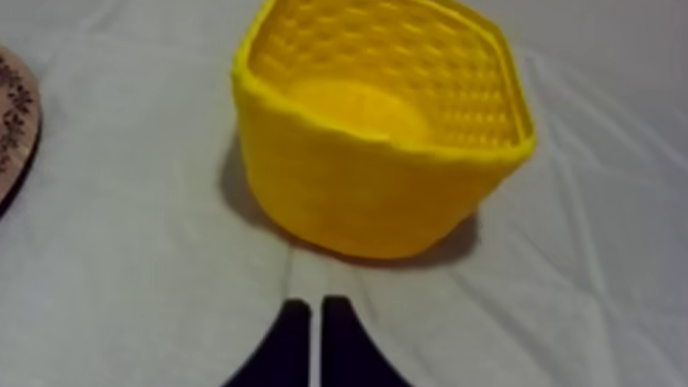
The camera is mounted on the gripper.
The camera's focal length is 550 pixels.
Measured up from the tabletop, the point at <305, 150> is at 85 mm.
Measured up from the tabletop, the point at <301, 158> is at 78 mm.
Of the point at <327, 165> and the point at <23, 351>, the point at <327, 165> is higher.
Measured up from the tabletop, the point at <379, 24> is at 63 mm.
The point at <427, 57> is 49 mm above the tabletop.
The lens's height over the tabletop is 270 mm.
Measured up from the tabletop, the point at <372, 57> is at 31 mm.
